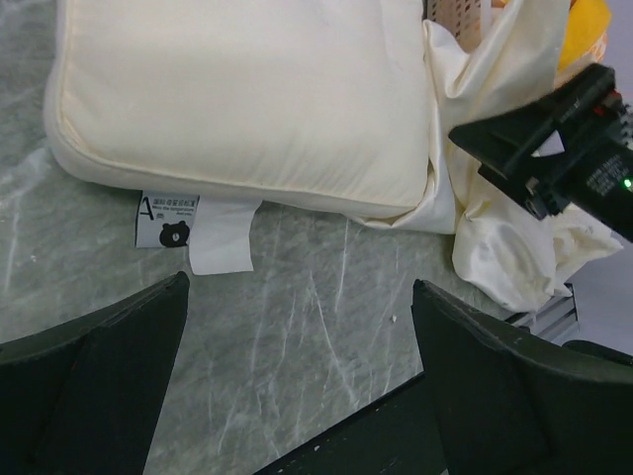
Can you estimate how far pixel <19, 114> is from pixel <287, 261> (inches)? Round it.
About 8 inches, straight-line.
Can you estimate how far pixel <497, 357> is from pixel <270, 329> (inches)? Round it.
About 10 inches, straight-line.
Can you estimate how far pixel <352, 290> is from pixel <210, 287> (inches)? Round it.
About 6 inches, straight-line.
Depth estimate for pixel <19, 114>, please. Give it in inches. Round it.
Maybe 9 inches.
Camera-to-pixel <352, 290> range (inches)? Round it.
15 inches or so.
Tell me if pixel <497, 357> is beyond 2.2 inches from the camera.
Yes.
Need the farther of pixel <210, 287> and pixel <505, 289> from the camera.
Pixel <505, 289>, by depth.
